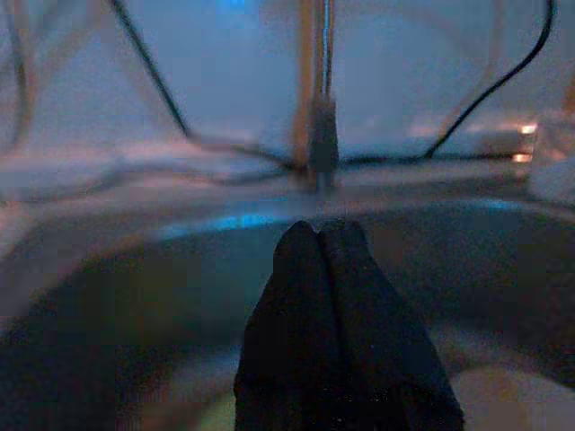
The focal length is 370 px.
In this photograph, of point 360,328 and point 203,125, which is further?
point 203,125

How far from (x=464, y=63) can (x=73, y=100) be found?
0.401 m

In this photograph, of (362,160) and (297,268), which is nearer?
(297,268)

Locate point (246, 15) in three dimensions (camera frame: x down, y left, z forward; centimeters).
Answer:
(-18.1, 3.9, 32.4)

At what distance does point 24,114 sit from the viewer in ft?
1.078

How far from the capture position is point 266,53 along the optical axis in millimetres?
344

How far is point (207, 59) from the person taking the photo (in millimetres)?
335

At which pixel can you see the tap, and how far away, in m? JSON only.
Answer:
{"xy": [324, 135], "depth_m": 0.318}

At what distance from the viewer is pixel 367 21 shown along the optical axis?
1.151 feet

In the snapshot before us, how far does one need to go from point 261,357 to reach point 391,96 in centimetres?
38.6

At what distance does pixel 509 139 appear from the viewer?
17.44 inches

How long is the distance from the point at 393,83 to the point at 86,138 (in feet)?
1.053

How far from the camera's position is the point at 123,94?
1.103 feet

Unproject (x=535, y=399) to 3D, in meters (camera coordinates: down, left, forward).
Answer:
(0.163, -0.218, 0.320)

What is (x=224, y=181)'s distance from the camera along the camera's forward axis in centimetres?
37.8

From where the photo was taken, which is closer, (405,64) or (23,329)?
(23,329)

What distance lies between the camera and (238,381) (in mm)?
62

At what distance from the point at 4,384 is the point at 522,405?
38.5 cm
